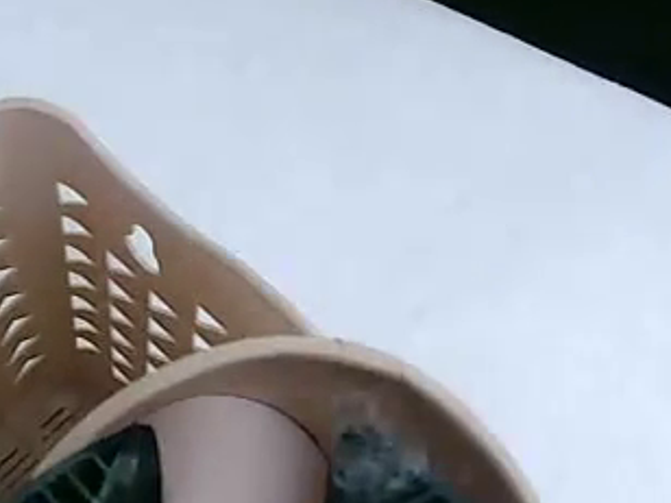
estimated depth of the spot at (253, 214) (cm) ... 37.8
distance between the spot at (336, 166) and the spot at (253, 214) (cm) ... 4.0
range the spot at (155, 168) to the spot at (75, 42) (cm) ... 6.8
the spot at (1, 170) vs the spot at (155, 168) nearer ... spot at (1, 170)
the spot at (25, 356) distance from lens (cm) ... 29.3
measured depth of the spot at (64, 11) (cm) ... 40.4
